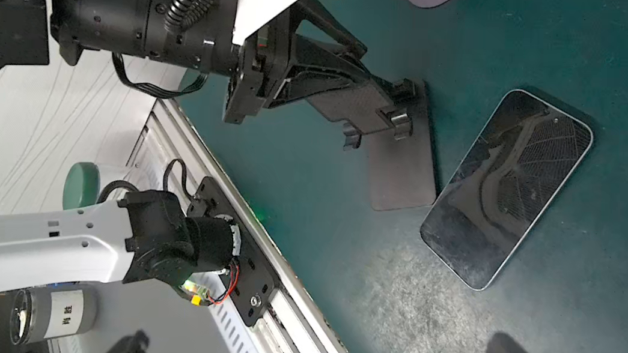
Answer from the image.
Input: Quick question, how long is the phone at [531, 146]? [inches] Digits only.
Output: 5.7
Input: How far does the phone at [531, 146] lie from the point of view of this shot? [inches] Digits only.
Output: 12.4
